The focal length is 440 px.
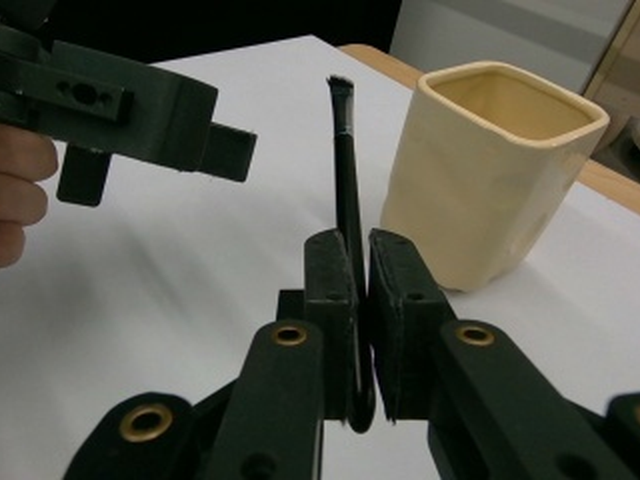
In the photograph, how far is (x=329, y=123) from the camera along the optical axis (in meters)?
0.408

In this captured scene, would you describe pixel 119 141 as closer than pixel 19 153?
Yes

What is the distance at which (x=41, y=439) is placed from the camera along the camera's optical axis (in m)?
0.182

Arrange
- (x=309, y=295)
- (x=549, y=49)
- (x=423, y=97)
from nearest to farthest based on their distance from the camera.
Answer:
(x=309, y=295) < (x=423, y=97) < (x=549, y=49)

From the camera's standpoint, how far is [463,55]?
58.57 inches

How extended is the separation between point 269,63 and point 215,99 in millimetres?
422

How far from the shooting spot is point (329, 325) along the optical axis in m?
0.076

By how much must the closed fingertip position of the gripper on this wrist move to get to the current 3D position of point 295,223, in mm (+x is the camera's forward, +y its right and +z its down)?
(189, -25, -18)

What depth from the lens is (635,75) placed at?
1183mm

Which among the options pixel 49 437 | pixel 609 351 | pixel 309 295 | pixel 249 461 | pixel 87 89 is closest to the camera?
pixel 249 461

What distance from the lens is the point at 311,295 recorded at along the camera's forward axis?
0.078 metres

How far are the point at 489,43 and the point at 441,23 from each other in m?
0.195

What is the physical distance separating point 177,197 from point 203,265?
0.070m

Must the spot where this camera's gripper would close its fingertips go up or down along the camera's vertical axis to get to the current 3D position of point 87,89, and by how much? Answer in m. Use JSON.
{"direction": "up", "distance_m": 0.042}

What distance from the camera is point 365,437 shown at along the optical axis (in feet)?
0.650

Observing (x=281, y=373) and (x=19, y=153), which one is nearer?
(x=281, y=373)

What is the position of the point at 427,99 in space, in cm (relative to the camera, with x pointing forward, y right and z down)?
(22.0, 5.4, -7.2)

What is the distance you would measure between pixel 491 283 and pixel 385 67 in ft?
1.198

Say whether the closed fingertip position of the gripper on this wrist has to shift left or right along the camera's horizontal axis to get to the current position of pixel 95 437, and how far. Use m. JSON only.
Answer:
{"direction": "left", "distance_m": 0.035}

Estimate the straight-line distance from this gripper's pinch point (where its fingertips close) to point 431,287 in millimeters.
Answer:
34

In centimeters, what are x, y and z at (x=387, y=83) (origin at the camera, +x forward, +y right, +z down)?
(49.1, 7.6, -17.7)

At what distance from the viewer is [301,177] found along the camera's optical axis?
34.1cm

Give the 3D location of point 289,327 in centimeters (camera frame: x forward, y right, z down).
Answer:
(7.2, -0.5, 1.4)

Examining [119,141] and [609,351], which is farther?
[609,351]

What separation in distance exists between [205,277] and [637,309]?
0.271m

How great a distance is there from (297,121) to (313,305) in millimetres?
352

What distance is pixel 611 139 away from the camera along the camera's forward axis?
5.567 feet
